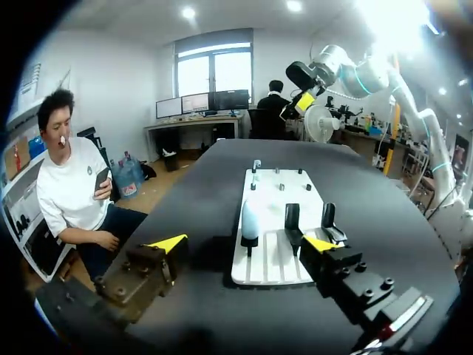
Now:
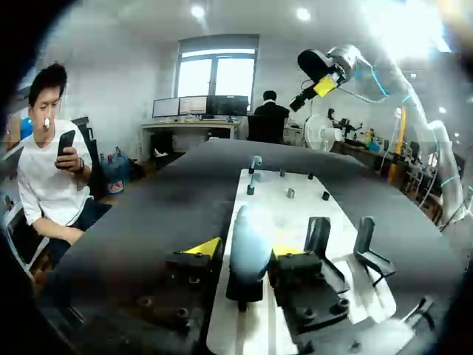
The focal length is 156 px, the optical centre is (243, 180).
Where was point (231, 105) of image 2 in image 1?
[233, 100]
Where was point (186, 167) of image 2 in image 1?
[199, 172]
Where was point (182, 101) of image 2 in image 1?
[184, 100]
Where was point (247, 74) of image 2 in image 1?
[245, 67]
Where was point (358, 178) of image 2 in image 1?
[346, 168]
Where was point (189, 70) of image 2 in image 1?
[187, 69]
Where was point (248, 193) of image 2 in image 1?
[251, 189]
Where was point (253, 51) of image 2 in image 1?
[248, 44]
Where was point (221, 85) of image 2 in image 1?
[220, 80]
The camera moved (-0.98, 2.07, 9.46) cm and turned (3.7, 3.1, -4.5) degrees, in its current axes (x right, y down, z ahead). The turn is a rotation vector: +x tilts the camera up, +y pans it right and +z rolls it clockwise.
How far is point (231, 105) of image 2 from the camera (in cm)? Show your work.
In image 1: (233, 100)
Lens distortion: too large to triangulate
Estimated depth ≈ 232.4 cm
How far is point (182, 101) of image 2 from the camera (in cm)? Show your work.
In image 1: (184, 100)
Lens distortion: too large to triangulate
Estimated depth ≈ 233.0 cm
